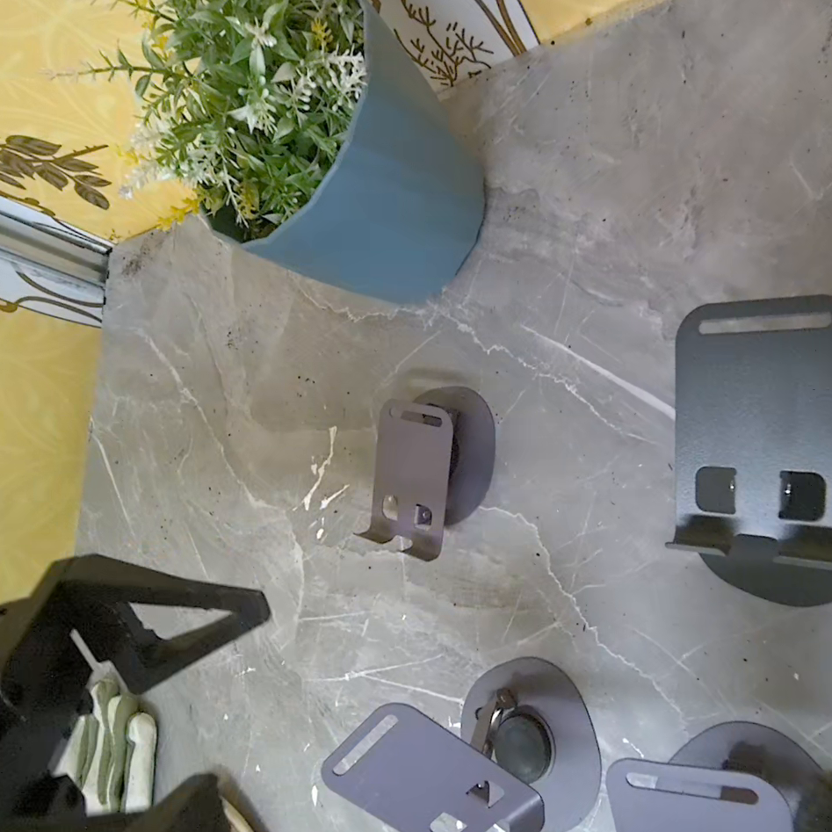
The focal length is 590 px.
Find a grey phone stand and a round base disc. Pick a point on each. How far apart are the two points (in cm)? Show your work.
Grey phone stand: pixel (466, 777), depth ~ 24.8 cm
Round base disc: pixel (794, 586), depth ~ 26.4 cm
Difference across the image ~ 16.1 cm
Depth difference = 26.4 - 24.8 = 1.6 cm
Total distance = sqrt(difference across the image**2 + depth difference**2) = sqrt(16.1**2 + 1.6**2) = 16.2 cm
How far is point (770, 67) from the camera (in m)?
0.303
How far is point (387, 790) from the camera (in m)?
0.247
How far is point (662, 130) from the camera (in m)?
0.329
